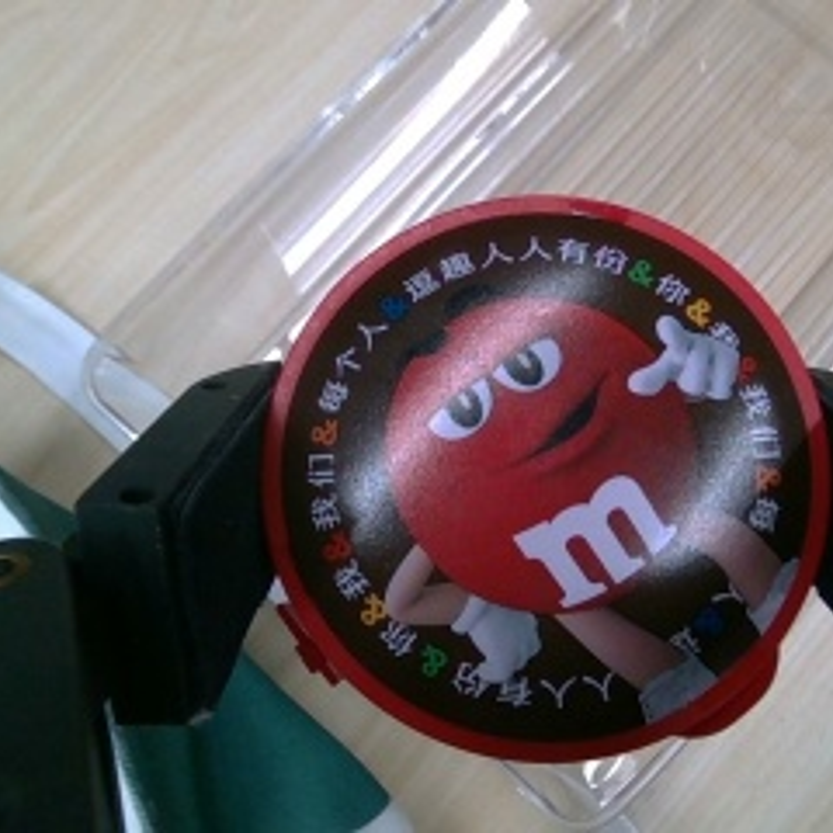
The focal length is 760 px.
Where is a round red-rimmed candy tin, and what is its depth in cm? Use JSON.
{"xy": [550, 449], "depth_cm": 8.7}
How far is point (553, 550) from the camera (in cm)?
8.6
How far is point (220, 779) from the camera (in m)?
0.201
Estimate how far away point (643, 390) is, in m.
0.088
